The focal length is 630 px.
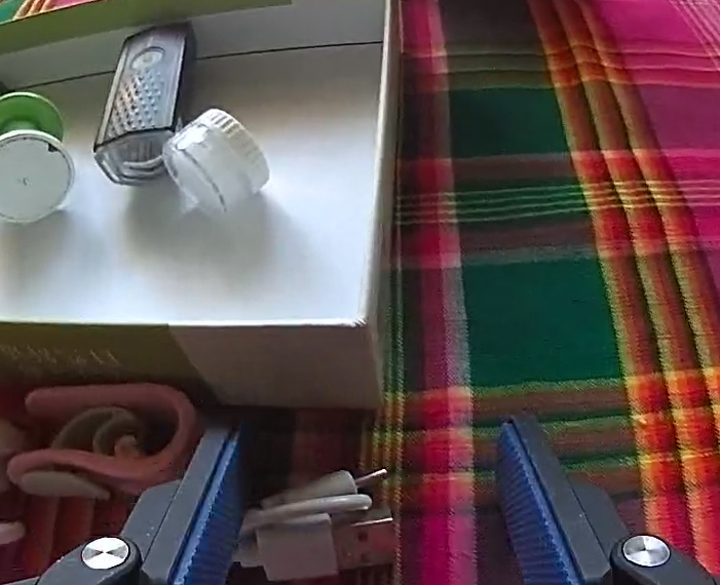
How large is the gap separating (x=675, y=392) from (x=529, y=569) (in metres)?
0.063

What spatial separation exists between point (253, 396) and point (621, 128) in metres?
0.138

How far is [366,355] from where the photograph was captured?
4.68 inches

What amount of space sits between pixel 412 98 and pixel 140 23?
0.109 metres

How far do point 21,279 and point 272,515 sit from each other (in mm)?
115

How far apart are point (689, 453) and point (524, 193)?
0.277 feet

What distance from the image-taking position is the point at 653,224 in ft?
0.524

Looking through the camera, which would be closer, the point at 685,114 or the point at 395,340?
the point at 395,340

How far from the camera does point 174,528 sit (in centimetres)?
8.4

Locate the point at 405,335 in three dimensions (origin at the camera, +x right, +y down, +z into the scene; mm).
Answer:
(11, 10, 150)

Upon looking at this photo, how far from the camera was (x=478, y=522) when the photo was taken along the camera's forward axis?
0.401ft

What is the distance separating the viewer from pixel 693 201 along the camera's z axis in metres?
0.162

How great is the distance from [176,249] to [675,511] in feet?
0.471

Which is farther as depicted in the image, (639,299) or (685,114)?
(685,114)

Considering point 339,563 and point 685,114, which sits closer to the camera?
point 339,563

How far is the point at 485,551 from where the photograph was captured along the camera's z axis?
0.389ft

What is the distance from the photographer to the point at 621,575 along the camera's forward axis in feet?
0.243

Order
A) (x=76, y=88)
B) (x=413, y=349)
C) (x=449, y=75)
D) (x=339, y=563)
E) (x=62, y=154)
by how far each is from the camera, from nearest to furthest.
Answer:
(x=339, y=563), (x=413, y=349), (x=62, y=154), (x=449, y=75), (x=76, y=88)

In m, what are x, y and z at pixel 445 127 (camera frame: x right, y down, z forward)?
(0.027, -0.052, 0.193)

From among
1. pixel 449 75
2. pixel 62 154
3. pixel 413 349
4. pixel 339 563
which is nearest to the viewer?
pixel 339 563

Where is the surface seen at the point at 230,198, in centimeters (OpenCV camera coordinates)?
(-3.4, -2.5, 16.4)

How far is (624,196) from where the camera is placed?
0.545ft

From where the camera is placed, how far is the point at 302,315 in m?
0.155
